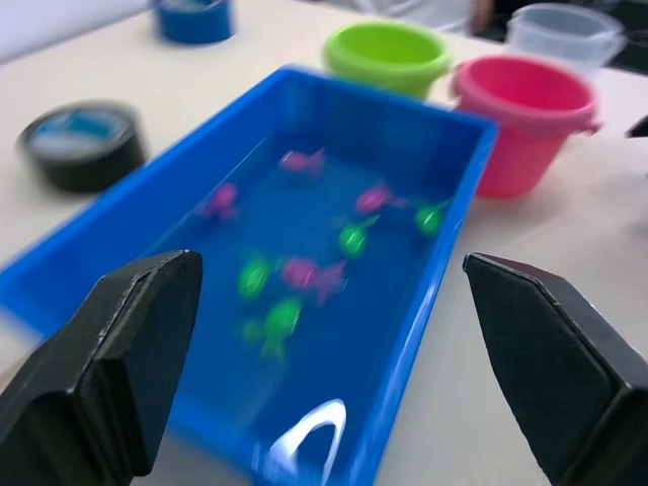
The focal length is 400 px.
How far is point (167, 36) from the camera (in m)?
0.617
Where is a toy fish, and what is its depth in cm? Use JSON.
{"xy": [296, 162], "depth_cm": 37.7}
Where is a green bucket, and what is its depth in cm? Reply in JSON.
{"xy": [360, 48], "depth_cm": 41.4}
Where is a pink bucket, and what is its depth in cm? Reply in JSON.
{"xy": [561, 96], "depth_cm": 36.8}
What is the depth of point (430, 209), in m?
0.332
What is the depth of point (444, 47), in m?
0.399
